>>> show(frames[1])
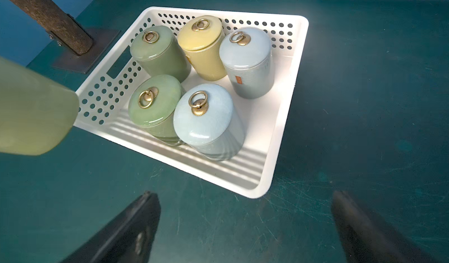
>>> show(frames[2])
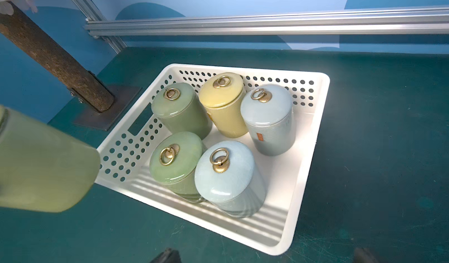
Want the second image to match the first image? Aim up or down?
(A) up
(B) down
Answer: (B)
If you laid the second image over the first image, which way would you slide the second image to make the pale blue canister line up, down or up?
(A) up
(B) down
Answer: (A)
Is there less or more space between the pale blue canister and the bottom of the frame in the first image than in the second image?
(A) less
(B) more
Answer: (B)
